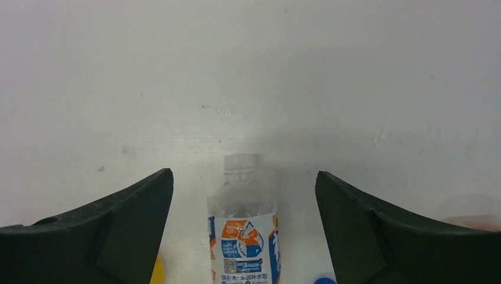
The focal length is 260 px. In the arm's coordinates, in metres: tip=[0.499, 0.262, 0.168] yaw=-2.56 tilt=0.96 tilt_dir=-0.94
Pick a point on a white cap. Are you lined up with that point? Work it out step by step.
White cap: at (240, 162)
Spot straight below the gripper: (254, 169)
Error right in the picture ≈ -0.015 m
Error up in the picture ≈ 0.008 m
Picture right, in the arm's axes = (cos(yaw), sin(yaw)) = (cos(-2.56), sin(-2.56)) = (-0.836, -0.549)
Picture up, in the arm's axes = (-sin(yaw), cos(yaw)) = (0.549, -0.836)
Move = error right × picture right + error up × picture up = -0.015 × (-0.836, -0.549) + 0.008 × (0.549, -0.836) = (0.017, 0.002) m
New position = tip + move = (0.499, 0.262) + (0.017, 0.002) = (0.516, 0.264) m
Distance to move = √(0.017² + 0.002²) = 0.017 m
Lined up (within 0.02 m)? 0.017 < 0.02, so yes
